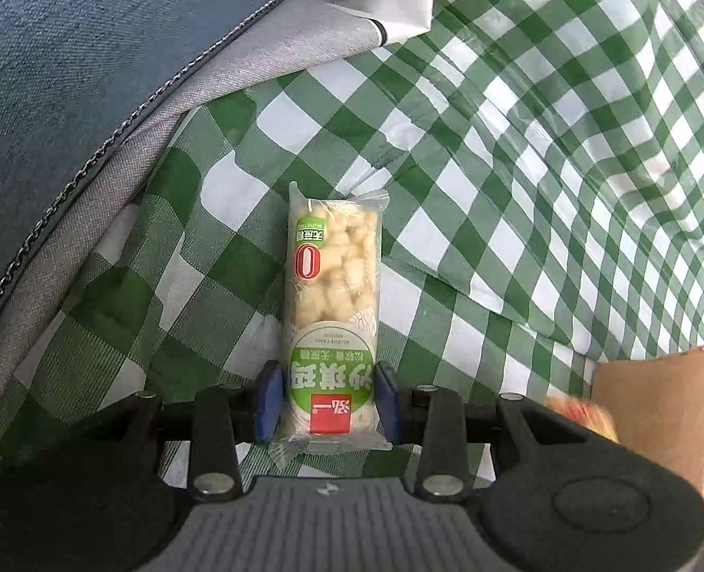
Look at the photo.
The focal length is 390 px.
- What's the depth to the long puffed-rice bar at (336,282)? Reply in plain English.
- Along the camera's viewing axis, the long puffed-rice bar at (336,282) is 15.7 centimetres out.
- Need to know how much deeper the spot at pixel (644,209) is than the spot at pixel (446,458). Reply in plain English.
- The extra depth of the spot at pixel (644,209) over the spot at pixel (446,458) is 32.3 centimetres.
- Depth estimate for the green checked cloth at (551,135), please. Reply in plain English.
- From the viewpoint of this photo, the green checked cloth at (551,135) is 36.7 centimetres away.
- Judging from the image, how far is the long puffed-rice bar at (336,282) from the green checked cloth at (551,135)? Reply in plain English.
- The distance of the long puffed-rice bar at (336,282) from the green checked cloth at (551,135) is about 35.1 centimetres.
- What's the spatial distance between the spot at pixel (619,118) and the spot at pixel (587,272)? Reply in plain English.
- The distance from the spot at pixel (619,118) to the spot at pixel (587,272) is 17.2 centimetres.
